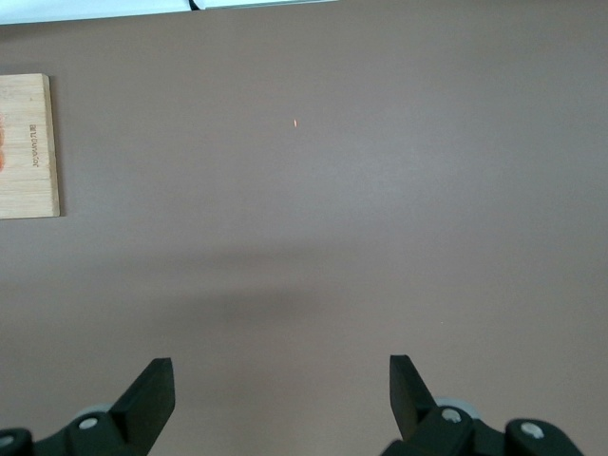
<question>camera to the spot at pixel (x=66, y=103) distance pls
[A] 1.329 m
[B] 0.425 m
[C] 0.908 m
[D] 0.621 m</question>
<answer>[D] 0.621 m</answer>
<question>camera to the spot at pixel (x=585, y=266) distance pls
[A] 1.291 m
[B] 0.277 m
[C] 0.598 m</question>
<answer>[C] 0.598 m</answer>
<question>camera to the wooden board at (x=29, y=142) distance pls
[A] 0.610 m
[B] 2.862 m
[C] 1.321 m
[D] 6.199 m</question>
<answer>[A] 0.610 m</answer>
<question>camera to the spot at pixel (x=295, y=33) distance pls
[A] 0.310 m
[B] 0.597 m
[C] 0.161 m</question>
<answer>[B] 0.597 m</answer>
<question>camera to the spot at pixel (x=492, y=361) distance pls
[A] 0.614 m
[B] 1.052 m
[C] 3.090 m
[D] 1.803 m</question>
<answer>[A] 0.614 m</answer>
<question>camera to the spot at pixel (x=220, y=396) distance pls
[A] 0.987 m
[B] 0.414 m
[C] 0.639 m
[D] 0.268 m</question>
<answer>[C] 0.639 m</answer>
